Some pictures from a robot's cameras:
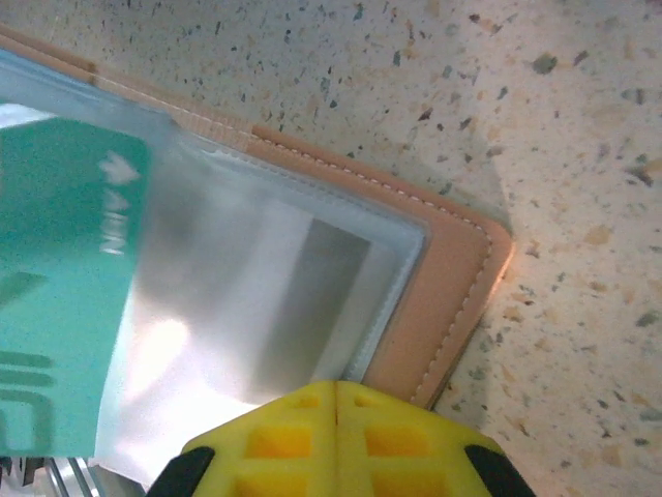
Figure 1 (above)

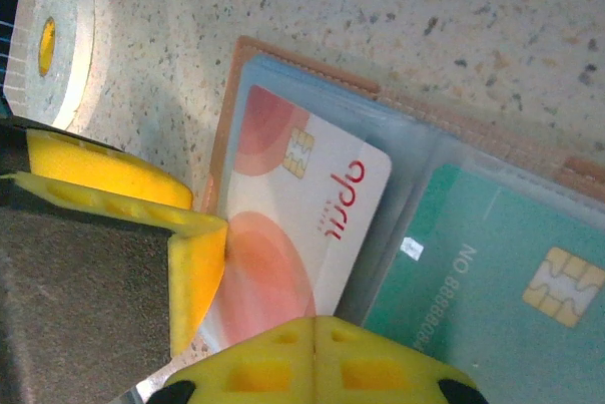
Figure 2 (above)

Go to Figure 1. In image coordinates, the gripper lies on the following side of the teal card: right.
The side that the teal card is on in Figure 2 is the right.
